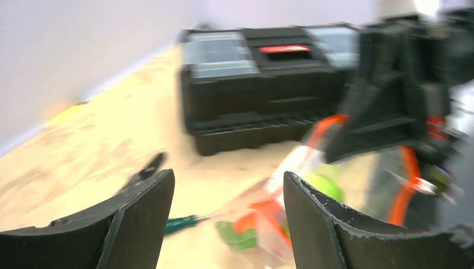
Looking down the gripper's axis, how far ahead of the tips is the green-handled screwdriver?
87 millimetres

Sideways adjustment for the green-handled screwdriver?
Left by 105 millimetres

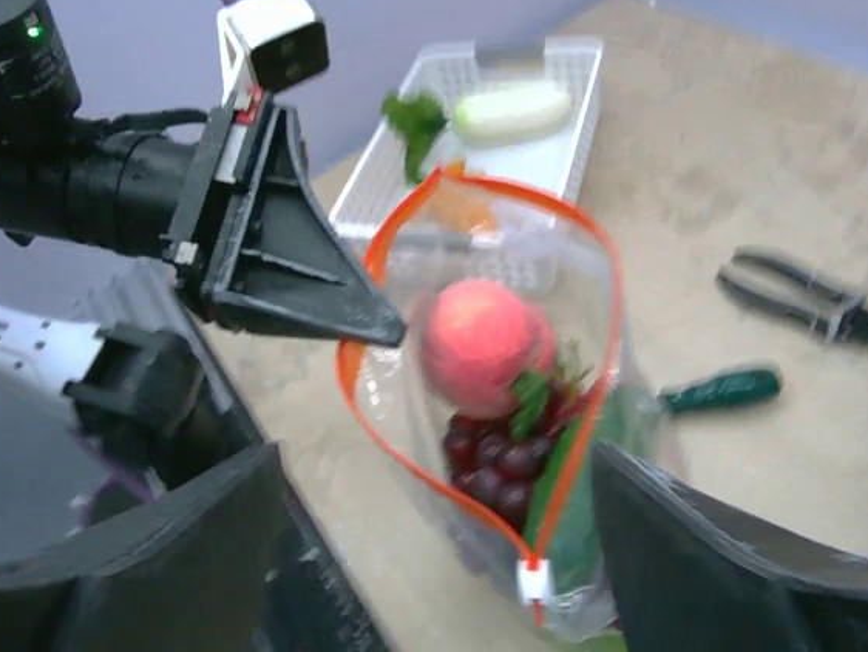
Looking down the gripper's axis, how far ahead of the tips is the green handle?
223 millimetres

Sideways adjustment for the green handle?
Right by 215 millimetres

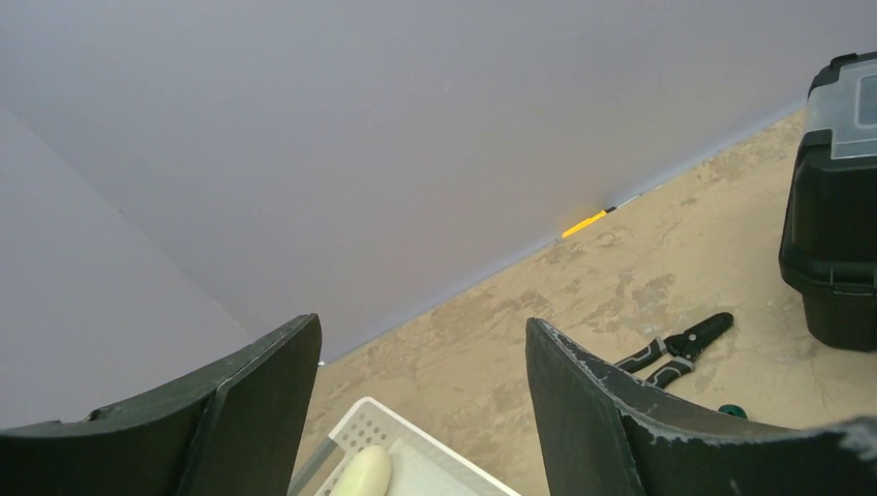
Looking down the gripper's axis, how far ahead of the tips is the white basket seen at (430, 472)?
72 millimetres

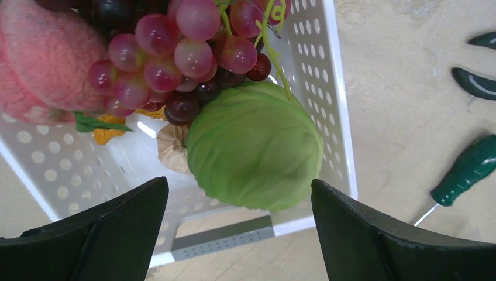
Looking down the gripper's axis, how far ahead of the tips is the white basket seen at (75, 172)?
30 millimetres

